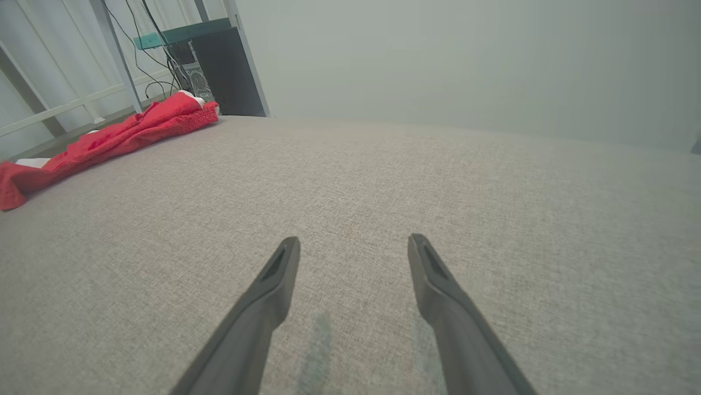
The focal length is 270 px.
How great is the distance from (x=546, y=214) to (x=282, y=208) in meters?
0.18

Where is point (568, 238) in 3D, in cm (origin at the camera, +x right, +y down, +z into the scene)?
(12.1, 2.3, 14.5)

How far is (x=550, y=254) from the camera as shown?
138mm

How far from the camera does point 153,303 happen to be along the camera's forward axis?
0.16 metres

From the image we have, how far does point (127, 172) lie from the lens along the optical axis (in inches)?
13.07

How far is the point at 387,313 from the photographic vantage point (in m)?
0.13

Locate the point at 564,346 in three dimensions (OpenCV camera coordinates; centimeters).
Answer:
(8.6, 6.0, 10.3)

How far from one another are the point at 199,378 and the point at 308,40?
68.7cm

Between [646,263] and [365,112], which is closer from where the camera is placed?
[646,263]

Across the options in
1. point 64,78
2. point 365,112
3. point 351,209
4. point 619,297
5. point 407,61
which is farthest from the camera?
point 64,78

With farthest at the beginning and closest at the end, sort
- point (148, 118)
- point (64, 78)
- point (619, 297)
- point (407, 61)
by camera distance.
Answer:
point (64, 78) > point (407, 61) > point (148, 118) > point (619, 297)

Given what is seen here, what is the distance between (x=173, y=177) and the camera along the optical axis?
29.5 cm

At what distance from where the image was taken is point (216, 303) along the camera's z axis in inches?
5.85

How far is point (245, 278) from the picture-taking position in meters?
0.16

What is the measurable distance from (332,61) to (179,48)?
72.7 cm

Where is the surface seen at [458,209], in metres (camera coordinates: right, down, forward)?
(0.072, 0.008, 0.176)

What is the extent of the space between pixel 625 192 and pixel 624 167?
0.04 m

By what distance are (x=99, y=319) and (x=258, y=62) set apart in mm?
718

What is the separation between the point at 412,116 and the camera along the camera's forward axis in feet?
1.98

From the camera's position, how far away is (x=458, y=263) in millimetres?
142

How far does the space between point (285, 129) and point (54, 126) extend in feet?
5.29

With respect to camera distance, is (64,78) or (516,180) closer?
(516,180)

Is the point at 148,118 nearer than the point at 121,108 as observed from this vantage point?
Yes
